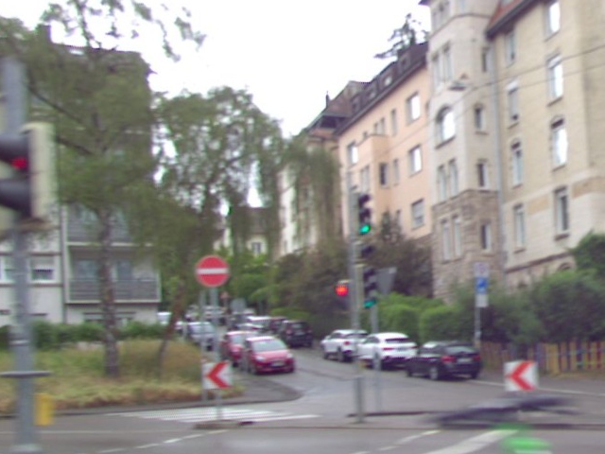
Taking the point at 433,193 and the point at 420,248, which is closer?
the point at 433,193

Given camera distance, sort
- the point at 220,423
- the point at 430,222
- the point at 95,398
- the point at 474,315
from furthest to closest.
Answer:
1. the point at 430,222
2. the point at 474,315
3. the point at 95,398
4. the point at 220,423

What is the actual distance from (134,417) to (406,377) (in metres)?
15.1

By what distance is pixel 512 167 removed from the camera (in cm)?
4943

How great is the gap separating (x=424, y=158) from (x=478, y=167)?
10.0m

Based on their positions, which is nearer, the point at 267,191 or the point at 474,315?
the point at 267,191

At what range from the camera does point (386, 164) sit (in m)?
66.6

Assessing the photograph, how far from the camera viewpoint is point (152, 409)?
1104 inches

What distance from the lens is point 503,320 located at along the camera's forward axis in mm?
37143

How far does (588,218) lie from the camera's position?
137 feet

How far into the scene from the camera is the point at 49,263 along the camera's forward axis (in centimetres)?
5038

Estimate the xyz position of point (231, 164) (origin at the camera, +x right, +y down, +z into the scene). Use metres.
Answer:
(-2.21, -1.98, 33.19)

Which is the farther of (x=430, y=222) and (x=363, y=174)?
(x=363, y=174)

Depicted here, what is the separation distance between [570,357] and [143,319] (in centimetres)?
2451

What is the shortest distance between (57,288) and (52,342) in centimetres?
722

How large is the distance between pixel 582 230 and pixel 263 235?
51.7 feet

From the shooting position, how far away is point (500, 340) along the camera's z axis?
128 ft

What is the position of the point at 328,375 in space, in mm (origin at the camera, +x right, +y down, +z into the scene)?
(1132, 6141, 40724)

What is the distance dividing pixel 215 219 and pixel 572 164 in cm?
1817

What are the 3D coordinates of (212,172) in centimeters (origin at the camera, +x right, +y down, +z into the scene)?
(-269, -163, 3184)

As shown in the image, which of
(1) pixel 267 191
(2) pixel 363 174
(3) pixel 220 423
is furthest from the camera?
(2) pixel 363 174

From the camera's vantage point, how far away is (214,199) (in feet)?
114

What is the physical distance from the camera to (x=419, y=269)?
58.2m
